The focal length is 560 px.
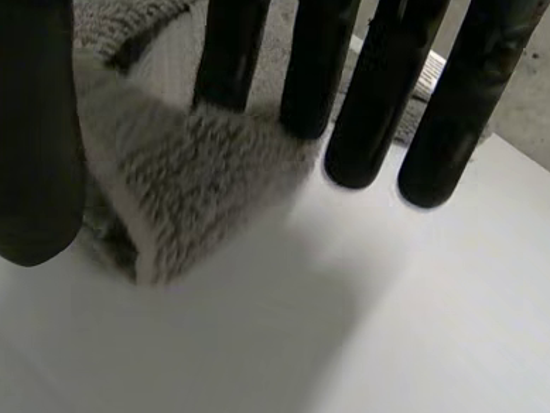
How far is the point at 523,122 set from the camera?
557mm

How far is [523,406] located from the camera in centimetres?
29.1

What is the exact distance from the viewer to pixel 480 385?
0.29m

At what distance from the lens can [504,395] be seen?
291mm

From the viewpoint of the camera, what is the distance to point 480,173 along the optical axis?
0.46 metres

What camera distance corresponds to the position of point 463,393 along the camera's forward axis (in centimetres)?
27.9

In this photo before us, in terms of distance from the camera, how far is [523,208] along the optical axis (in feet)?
1.47

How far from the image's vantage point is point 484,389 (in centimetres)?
28.7
